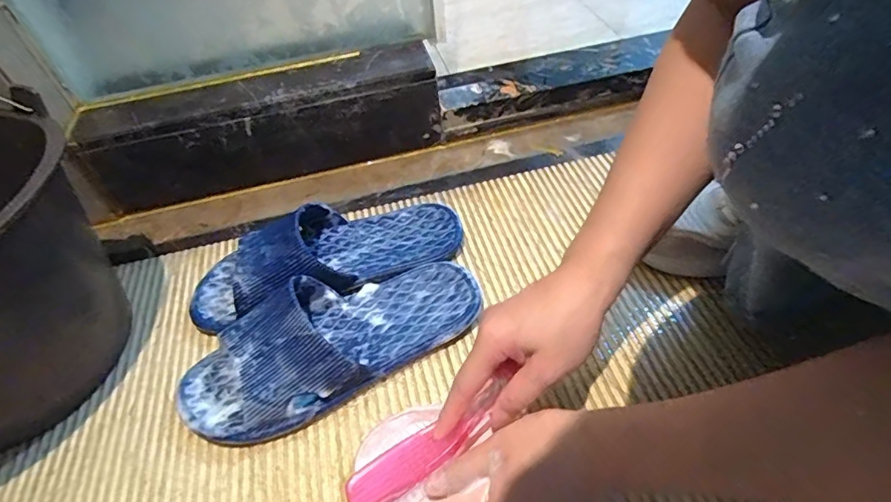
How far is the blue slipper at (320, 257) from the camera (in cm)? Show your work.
Edges: (189, 303), (460, 220)
Physical size across the view ≈ 29.0 cm
Apparent size = √((460 − 189)² + (303 − 220)²) = 283 px
Focal length ≈ 490 px
Depth = focal length × physical size / apparent size = 490 × 29.0 / 283 = 50.2 cm
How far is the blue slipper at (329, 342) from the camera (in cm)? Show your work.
Edges: (187, 428), (465, 267)
Physical size across the view ≈ 28.8 cm
Apparent size = √((465 − 187)² + (428 − 267)²) = 321 px
Depth = focal length × physical size / apparent size = 490 × 28.8 / 321 = 44.0 cm
